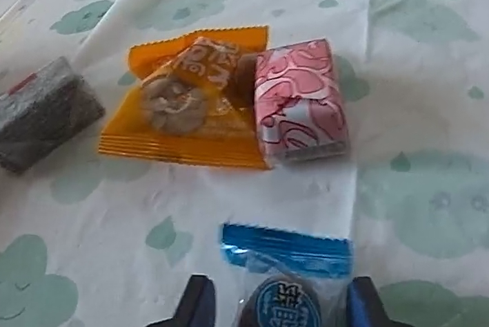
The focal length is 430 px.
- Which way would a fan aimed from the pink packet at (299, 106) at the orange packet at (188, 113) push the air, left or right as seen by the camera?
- Left.
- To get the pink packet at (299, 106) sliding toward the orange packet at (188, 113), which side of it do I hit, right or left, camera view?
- Right.
